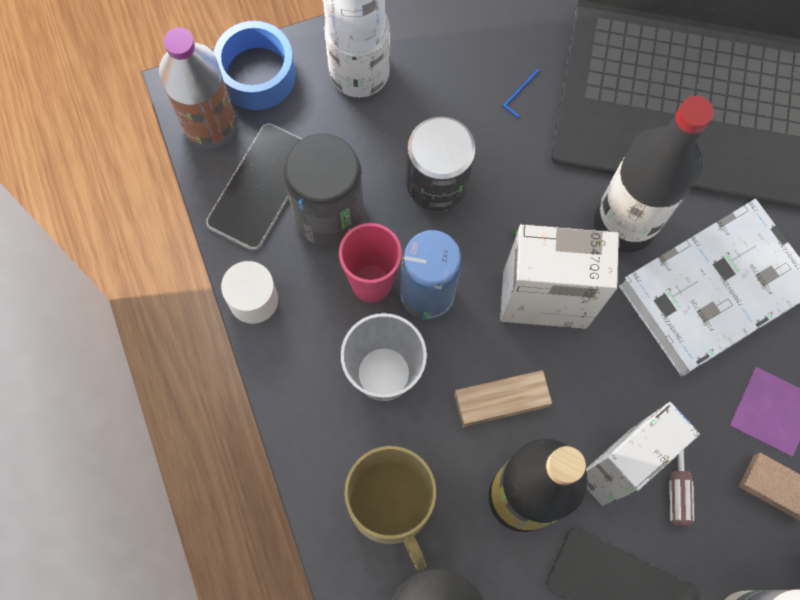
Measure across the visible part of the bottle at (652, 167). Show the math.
Actual size: about 7.4 cm
Opposite edges: (628, 150), (687, 193)
Size in the image = sqrt((687 - 628)^2 + (193 - 150)^2) = 73 px
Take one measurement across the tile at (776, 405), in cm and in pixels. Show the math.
Actual size: about 7.3 cm
Opposite edges: (760, 439), (788, 383)
Size in the image = sqrt((788 - 760)^2 + (439 - 383)^2) = 63 px
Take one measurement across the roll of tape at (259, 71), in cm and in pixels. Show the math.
Actual size: about 10.3 cm
Opposite edges: (243, 23), (271, 106)
Size in the image = sqrt((271 - 243)^2 + (106 - 23)^2) = 88 px
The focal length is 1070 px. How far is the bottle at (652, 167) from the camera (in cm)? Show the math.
Depth = focal length * actual size / size in the image = 1070 * 7.4 / 73 = 108.5 cm
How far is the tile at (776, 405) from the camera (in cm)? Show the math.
Depth = focal length * actual size / size in the image = 1070 * 7.3 / 63 = 124.0 cm
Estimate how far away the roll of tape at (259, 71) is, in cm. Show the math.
Depth = focal length * actual size / size in the image = 1070 * 10.3 / 88 = 125.2 cm
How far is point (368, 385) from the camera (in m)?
1.205
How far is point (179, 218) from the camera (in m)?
2.096
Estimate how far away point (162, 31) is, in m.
2.205
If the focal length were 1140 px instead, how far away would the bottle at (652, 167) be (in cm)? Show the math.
Depth = focal length * actual size / size in the image = 1140 * 7.4 / 73 = 115.6 cm
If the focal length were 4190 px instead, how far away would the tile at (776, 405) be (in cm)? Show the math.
Depth = focal length * actual size / size in the image = 4190 * 7.3 / 63 = 485.5 cm
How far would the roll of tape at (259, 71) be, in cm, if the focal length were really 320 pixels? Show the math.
Depth = focal length * actual size / size in the image = 320 * 10.3 / 88 = 37.5 cm
